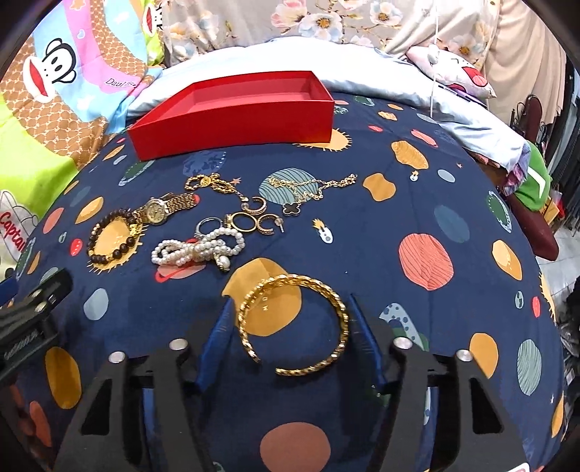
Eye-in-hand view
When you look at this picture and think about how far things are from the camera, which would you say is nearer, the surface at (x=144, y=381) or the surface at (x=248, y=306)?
the surface at (x=144, y=381)
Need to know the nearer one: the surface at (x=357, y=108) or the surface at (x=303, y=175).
the surface at (x=303, y=175)
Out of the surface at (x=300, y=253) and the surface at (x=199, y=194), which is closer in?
the surface at (x=300, y=253)
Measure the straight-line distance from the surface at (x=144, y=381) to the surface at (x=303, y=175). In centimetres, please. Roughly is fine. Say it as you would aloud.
nineteen centimetres
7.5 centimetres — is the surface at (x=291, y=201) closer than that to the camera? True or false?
false
